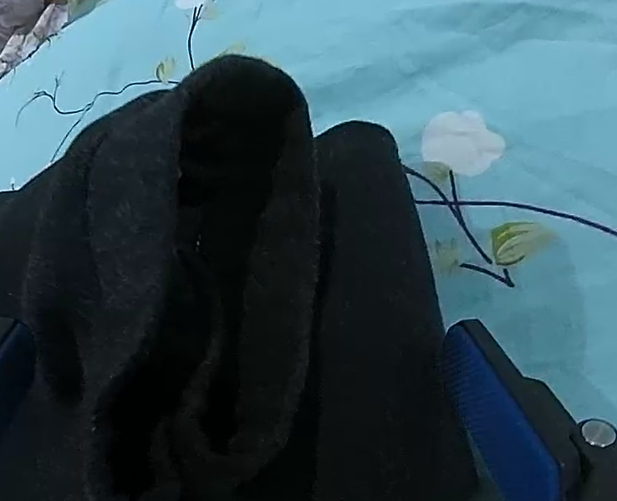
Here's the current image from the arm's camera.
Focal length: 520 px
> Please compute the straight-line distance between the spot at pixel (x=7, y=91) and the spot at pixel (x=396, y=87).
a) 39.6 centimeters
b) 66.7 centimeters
a) 39.6 centimeters
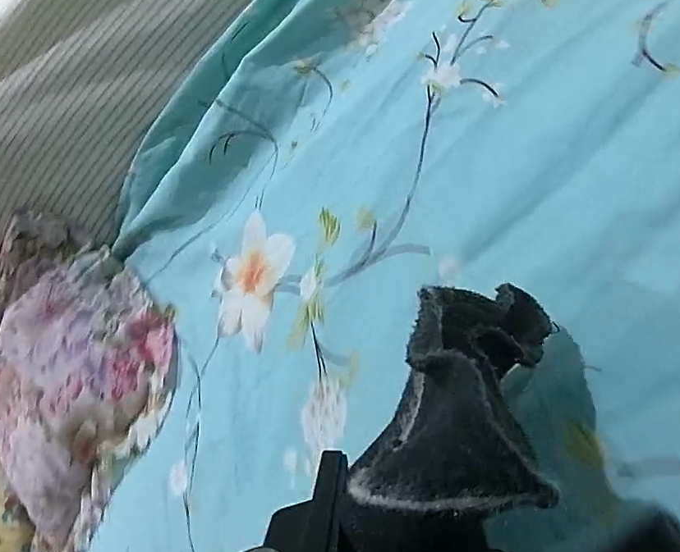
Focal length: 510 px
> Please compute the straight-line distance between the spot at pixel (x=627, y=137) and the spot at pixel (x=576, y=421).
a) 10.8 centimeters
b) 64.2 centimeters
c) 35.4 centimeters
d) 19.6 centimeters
a) 10.8 centimeters
